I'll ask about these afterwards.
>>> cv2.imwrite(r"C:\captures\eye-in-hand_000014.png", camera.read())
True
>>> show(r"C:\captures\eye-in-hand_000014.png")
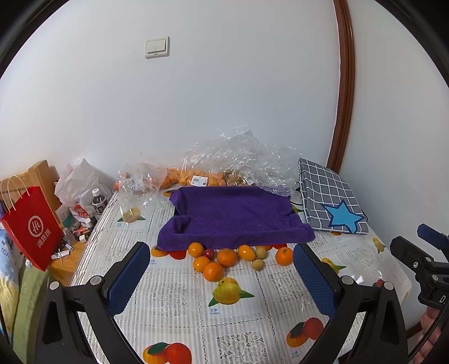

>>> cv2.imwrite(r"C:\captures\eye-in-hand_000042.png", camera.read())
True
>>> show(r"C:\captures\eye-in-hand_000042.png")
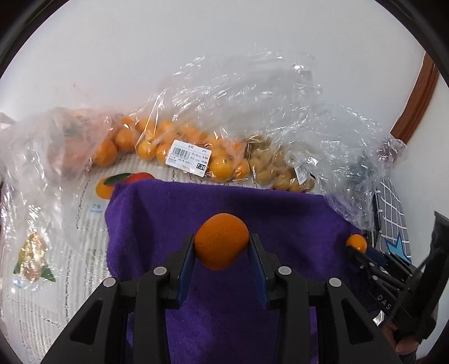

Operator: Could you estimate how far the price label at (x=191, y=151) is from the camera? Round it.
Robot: 23 centimeters.
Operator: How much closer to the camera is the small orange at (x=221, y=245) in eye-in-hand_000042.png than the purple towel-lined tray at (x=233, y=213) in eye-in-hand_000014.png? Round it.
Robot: 39 centimeters.
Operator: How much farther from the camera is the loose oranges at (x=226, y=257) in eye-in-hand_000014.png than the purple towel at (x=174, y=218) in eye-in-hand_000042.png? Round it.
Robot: 16 centimeters.
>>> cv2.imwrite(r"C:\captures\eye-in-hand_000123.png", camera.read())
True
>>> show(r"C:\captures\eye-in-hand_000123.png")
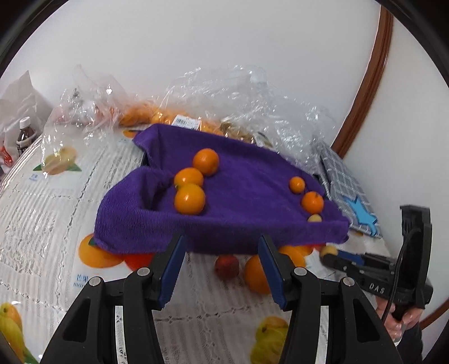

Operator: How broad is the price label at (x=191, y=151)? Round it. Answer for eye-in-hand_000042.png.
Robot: 4 centimeters.
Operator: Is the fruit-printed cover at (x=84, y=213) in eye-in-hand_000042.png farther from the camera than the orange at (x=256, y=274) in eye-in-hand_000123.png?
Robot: Yes.
